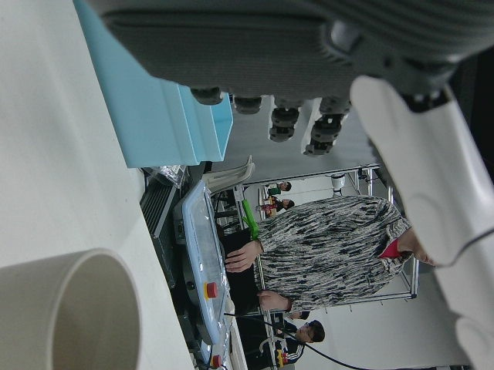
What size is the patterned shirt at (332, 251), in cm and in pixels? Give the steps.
Physical size ~ 57.5 cm
Opposite edges: (262, 265), (394, 239)
Size in pixels = sqrt((394 - 262)**2 + (265 - 239)**2) = 135 px
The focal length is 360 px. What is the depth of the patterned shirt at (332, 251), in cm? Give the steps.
Distance = focal length * physical size / size in pixels = 360 * 57.5 / 135 = 153.3 cm
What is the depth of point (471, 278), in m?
0.086
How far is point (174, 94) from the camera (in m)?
0.407
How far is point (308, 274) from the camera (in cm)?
153.4
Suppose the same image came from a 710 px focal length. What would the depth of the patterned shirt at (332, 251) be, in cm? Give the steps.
Distance = focal length * physical size / size in pixels = 710 * 57.5 / 135 = 302.4 cm
